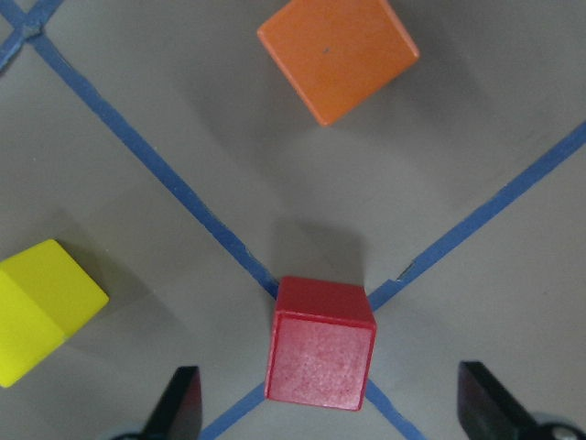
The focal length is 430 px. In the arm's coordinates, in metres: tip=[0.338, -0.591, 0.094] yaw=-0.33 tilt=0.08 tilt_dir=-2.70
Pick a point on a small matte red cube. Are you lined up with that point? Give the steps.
Small matte red cube: pixel (324, 325)
Spot straight below the gripper: (325, 326)
Offset right in the picture: about 0.000 m
Offset up in the picture: about 0.000 m
Picture right, in the arm's axes = (cos(yaw), sin(yaw)) = (cos(-0.33), sin(-0.33)) = (0.946, -0.324)
Picture up, in the arm's axes = (-sin(yaw), cos(yaw)) = (0.324, 0.946)
Move = offset right * picture right + offset up * picture up = 0.000 * (0.946, -0.324) + 0.000 * (0.324, 0.946) = (0.000, 0.000) m
New position = tip + move = (0.338, -0.591) + (0.000, 0.000) = (0.338, -0.591) m
Distance to move = sqrt(0.000^2 + 0.000^2) = 0.000 m
Lined up (within 0.02 m)? 0.000 < 0.02, so yes
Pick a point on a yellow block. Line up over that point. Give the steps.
Yellow block: pixel (49, 297)
Spot straight below the gripper: (325, 326)
Offset right in the picture: about -0.140 m
Offset up in the picture: about 0.012 m
Picture right, in the arm's axes = (cos(yaw), sin(yaw)) = (cos(-0.33), sin(-0.33)) = (0.946, -0.324)
Picture up, in the arm's axes = (-sin(yaw), cos(yaw)) = (0.324, 0.946)
Move = offset right * picture right + offset up * picture up = -0.140 * (0.946, -0.324) + 0.012 * (0.324, 0.946) = (-0.129, 0.057) m
New position = tip + move = (0.338, -0.591) + (-0.129, 0.057) = (0.209, -0.534) m
Distance to move = sqrt((-0.129)^2 + 0.057^2) = 0.141 m
Lined up before moving (within 0.02 m)? 0.141 >= 0.02, so no
